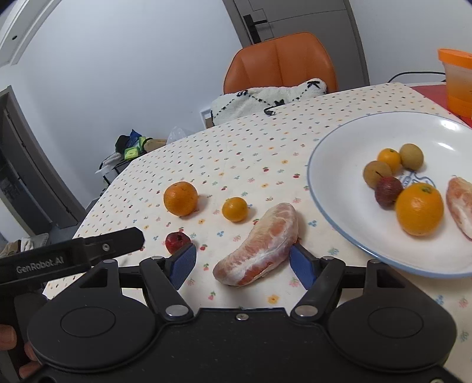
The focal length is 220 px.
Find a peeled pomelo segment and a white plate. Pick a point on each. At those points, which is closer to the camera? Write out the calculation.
Peeled pomelo segment: at (266, 246), depth ~ 15.4 cm
White plate: at (339, 192), depth ~ 17.4 cm
Comparison: 15.4 < 17.4
Answer: peeled pomelo segment
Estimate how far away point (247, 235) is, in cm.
19.9
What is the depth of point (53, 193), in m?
2.02
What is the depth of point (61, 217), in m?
2.28
